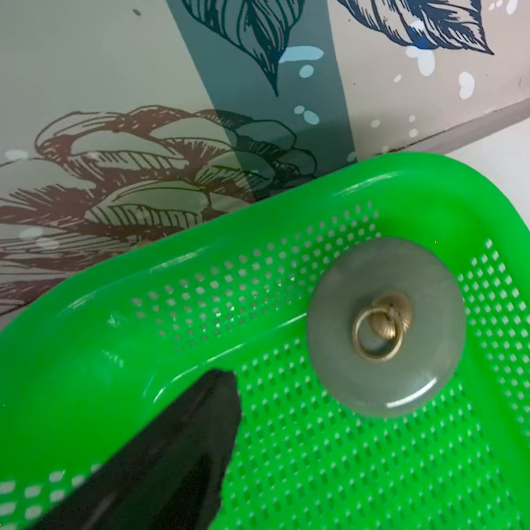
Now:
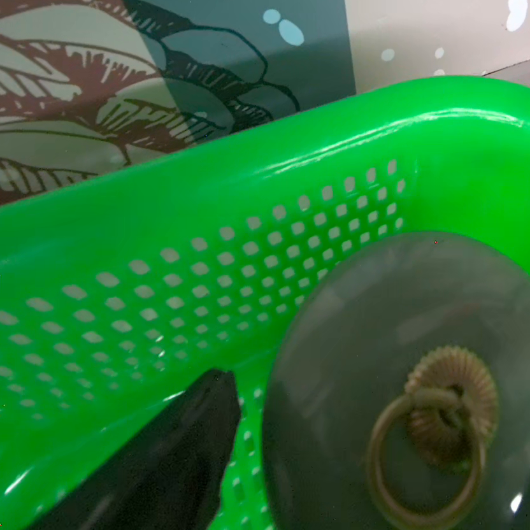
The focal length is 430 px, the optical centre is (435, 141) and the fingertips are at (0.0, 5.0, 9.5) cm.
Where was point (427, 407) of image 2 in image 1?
[380, 314]
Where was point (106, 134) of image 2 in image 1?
[199, 186]
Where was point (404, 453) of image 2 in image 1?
[369, 332]
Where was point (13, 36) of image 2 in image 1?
[159, 137]
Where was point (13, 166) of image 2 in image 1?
[147, 209]
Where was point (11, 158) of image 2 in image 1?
[147, 204]
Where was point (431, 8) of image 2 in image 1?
[403, 92]
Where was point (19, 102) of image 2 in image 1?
[156, 172]
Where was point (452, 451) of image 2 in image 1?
[391, 331]
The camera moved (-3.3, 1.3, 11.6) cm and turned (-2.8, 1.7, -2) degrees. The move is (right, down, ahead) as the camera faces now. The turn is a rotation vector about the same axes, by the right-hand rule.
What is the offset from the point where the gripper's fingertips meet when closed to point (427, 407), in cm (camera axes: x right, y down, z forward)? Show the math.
Same point in image 1: (380, 314)
Lens distortion: small
Without the rotation = (380, 314) rotated by (2.8, -1.7, 2) degrees = (363, 289)
Shift in y = 289 - 407 = -118 px
Pixels from centre = 289 - 141 = 148 px
Depth = (focal length * move down - pixels from centre * move ahead) / shift = (430 * 1.3 - 148 * 11.6) / (-118) = (559 - 1716.8) / (-118) = -1157.8 / (-118) = 9.8 cm
Right of the camera: about -0.2 cm
Down from the camera: about 5.7 cm
Offset = (right, down, depth) - fingertips = (-0.2, 5.7, 9.8) - (0.0, 5.0, 9.5) = (-0.2, 0.7, 0.3) cm
If I closed now, would that point be between the fingertips? yes
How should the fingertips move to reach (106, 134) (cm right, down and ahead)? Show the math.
Same point in image 1: (199, 186)
Lens distortion: small
Without the rotation = (199, 186) rotated by (2.8, -1.7, 2) degrees = (182, 157)
Shift in x = 182 - 106 = 76 px
Pixels from centre = 182 - 435 = -253 px
Depth = (focal length * move right - pixels from centre * move ahead) / shift = (430 * (-3.3) - (-253) * 11.6) / 76 = (-1419 - (-2934.8)) / 76 = 1515.8 / 76 = 19.9 cm
Right of the camera = (x - centre x) * depth / focal length = (106 - 435) * 19.9 / 430 = -15.2 cm
Down from the camera = (y - centre y) * depth / focal length = (134 - 141) * 19.9 / 430 = -0.3 cm
Offset = (right, down, depth) - fingertips = (-15.2, -0.3, 19.9) - (0.0, 5.0, 9.5) = (-15.2, -5.3, 10.4) cm
If I closed now, would that point be between the fingertips? no
